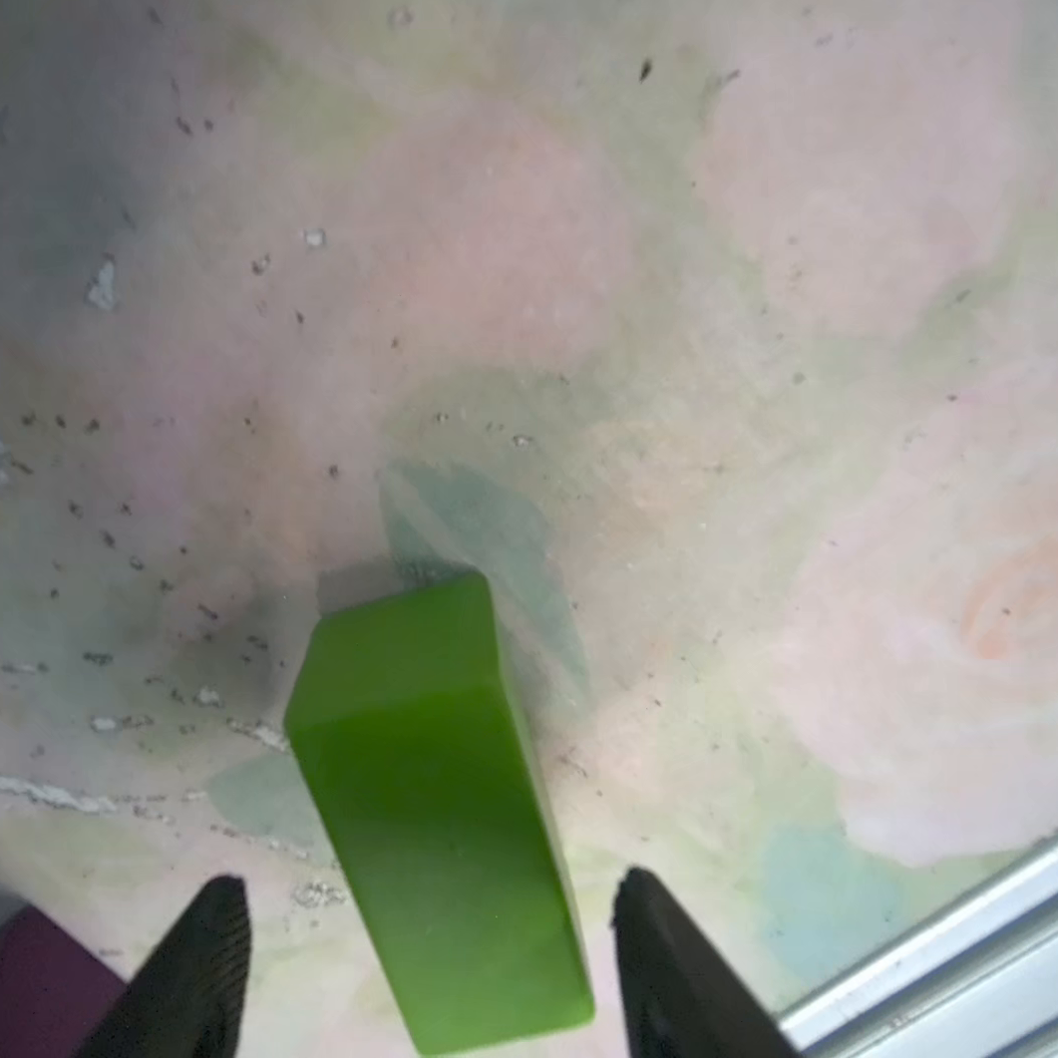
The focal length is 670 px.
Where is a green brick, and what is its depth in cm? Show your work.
Location: (406, 719)
Edge pixels: (335, 850), (540, 795)
Size in pixels = sqrt((540 - 335)^2 + (850 - 795)^2) = 212 px
True size: about 2.8 cm
Distance = focal length * true size / size in pixels = 670 * 2.8 / 212 = 8.8 cm
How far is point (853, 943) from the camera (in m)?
0.133
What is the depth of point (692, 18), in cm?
8.4
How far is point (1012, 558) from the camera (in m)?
0.107
